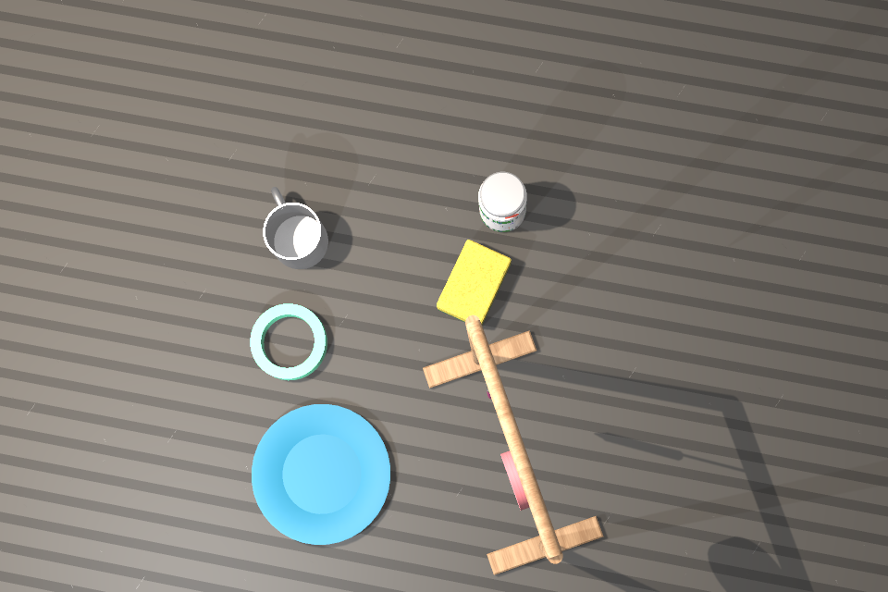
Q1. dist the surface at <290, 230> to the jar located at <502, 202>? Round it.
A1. 0.3 meters

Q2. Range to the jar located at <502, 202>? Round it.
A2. 1.9 meters

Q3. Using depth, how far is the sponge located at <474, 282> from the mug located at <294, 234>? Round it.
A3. 0.3 meters

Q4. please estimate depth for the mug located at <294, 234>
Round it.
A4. 2.0 meters

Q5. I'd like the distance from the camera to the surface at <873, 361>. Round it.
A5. 2.0 meters

